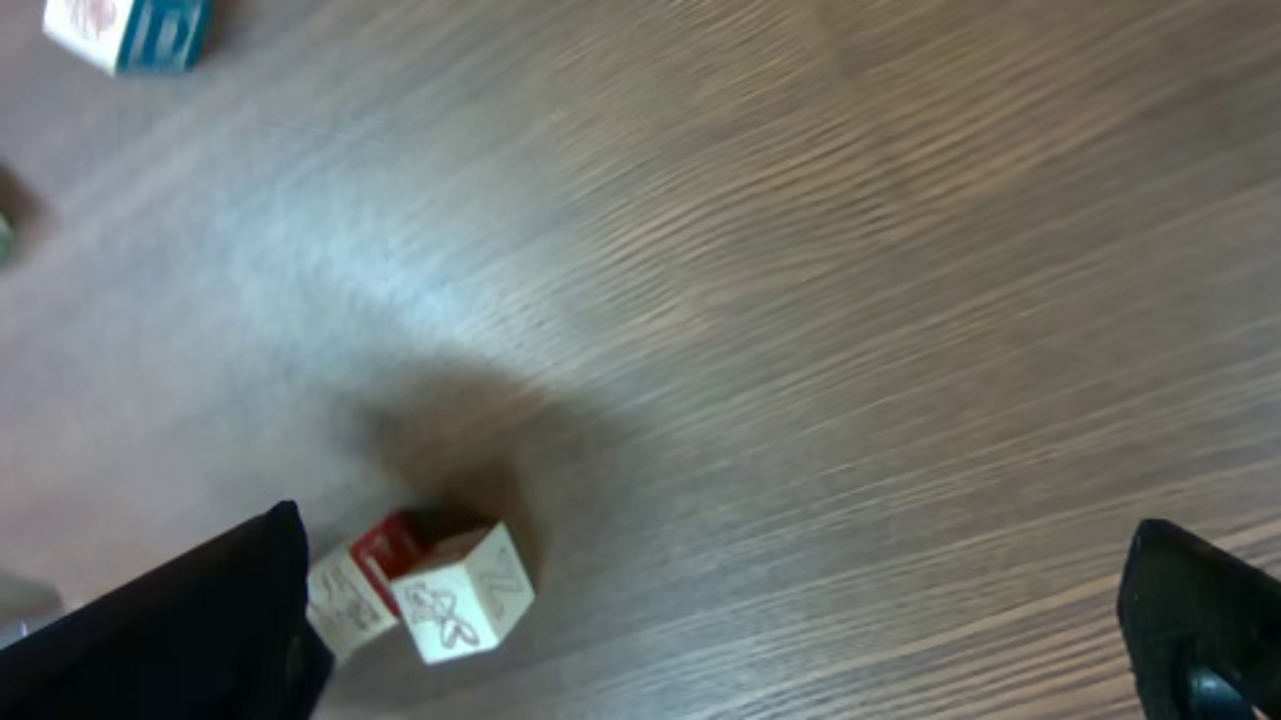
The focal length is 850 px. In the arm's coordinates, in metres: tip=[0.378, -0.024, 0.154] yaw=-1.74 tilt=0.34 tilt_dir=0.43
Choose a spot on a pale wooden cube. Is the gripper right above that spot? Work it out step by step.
Pale wooden cube: pixel (465, 593)
Where the gripper would land: (826, 286)
Error right in the image: about -0.110 m
Error up in the image: about -0.100 m
Image right, in the arm's axes = (cos(yaw), sin(yaw)) = (cos(-1.74), sin(-1.74)) = (-0.168, -0.986)
Image up, in the arm's axes = (-sin(yaw), cos(yaw)) = (0.986, -0.168)
Move = error right * image right + error up * image up = -0.110 * (-0.168, -0.986) + (-0.100) * (0.986, -0.168) = (-0.080, 0.125) m
Goal = tip + move = (0.378, -0.024) + (-0.080, 0.125) = (0.298, 0.101) m
Length of the move = sqrt((-0.080)^2 + 0.125^2) = 0.148 m
Lined up (within 0.02 m)? 0.148 >= 0.02, so no
